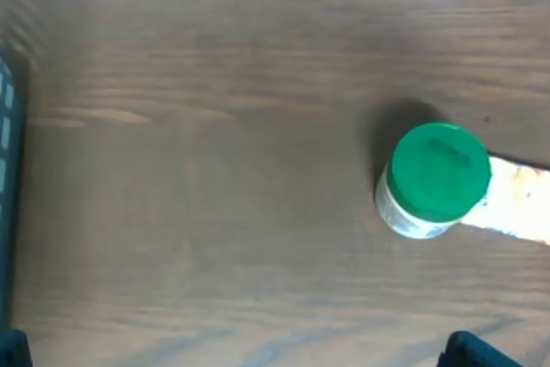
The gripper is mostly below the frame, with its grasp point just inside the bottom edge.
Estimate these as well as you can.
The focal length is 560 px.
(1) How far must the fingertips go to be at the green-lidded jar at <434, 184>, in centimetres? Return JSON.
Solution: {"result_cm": 30.5}
